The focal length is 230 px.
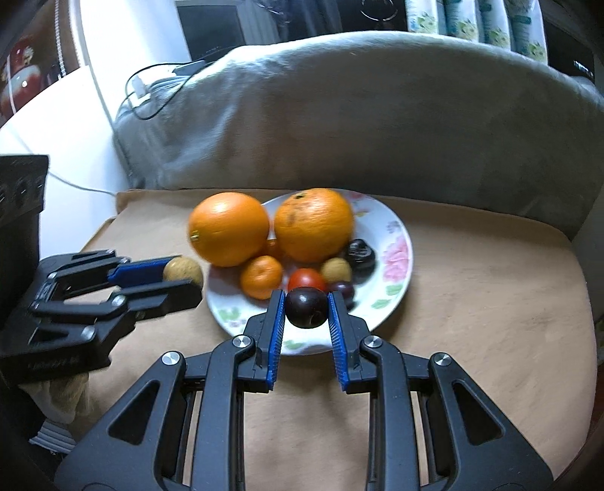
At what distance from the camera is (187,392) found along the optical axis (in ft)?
0.21

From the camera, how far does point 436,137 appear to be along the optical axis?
6.76 inches

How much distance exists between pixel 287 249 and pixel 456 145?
18.3 cm

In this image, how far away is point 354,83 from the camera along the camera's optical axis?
16.6 centimetres

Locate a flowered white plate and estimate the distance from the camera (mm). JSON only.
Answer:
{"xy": [396, 242], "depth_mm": 183}

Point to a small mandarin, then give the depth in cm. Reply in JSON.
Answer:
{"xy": [261, 277], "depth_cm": 18.2}

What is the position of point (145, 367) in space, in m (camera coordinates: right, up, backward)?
(-0.157, -0.128, -0.164)

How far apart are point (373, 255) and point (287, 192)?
140 mm

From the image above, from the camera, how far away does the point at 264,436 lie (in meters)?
0.12

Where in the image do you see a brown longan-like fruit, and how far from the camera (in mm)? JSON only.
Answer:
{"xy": [184, 270], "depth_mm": 125}

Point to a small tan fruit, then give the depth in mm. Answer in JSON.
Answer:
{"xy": [336, 270], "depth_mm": 178}

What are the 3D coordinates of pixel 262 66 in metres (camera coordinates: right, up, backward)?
(-0.040, 0.168, -0.180)

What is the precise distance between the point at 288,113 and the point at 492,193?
8.83 inches

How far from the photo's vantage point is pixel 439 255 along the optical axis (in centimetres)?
18.6

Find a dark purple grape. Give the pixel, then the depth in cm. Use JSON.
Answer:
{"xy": [306, 307], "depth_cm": 11.4}

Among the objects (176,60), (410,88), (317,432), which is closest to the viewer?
(317,432)

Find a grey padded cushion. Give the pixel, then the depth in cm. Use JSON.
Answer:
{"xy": [378, 113], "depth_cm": 17.9}

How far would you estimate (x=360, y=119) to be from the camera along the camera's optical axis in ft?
0.62

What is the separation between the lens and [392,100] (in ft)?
0.54

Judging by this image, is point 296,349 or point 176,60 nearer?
point 296,349

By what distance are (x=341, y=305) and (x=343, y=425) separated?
3.60 inches

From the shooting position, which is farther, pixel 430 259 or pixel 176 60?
pixel 176 60

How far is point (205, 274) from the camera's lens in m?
0.24
